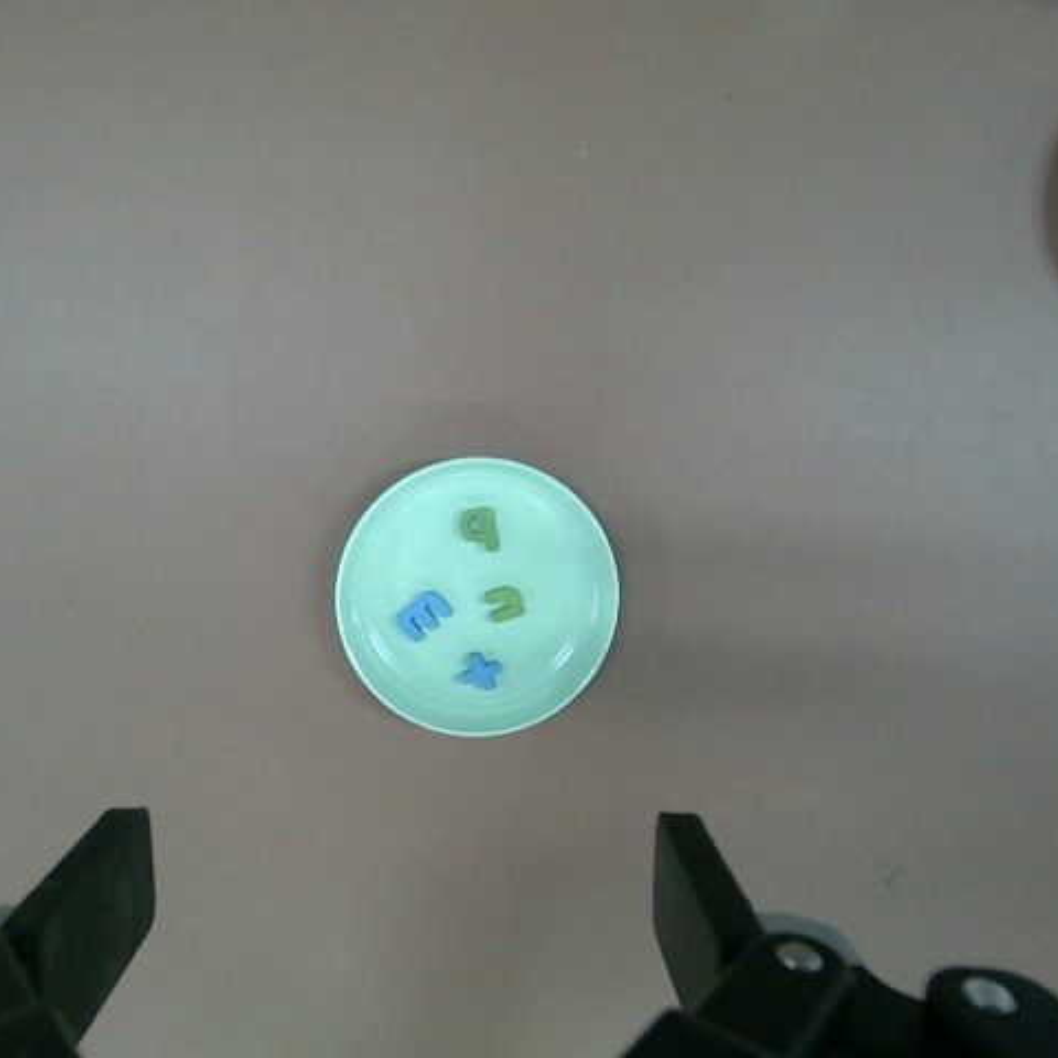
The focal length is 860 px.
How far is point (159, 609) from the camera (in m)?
0.619
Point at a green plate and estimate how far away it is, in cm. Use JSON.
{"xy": [477, 574], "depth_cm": 62.1}
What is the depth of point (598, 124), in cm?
59.4
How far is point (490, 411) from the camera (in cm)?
61.4
